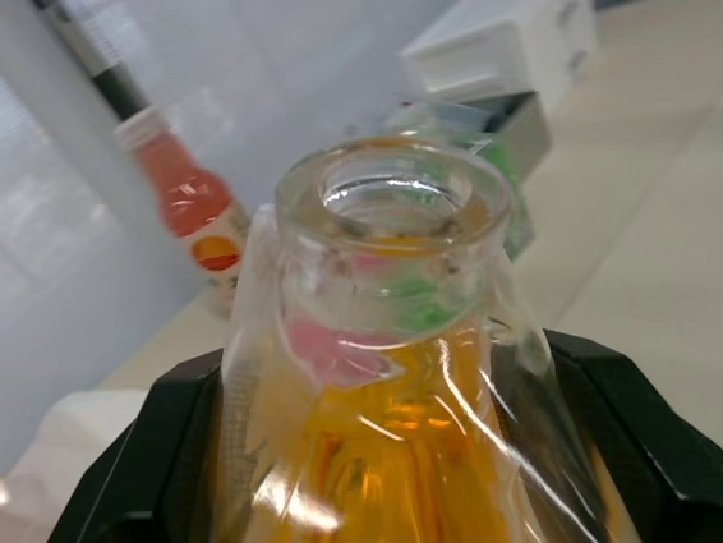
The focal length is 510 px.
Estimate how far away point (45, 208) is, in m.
0.557
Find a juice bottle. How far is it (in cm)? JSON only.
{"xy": [201, 211], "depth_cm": 40.7}
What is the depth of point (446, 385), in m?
0.072
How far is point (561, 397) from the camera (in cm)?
7.3
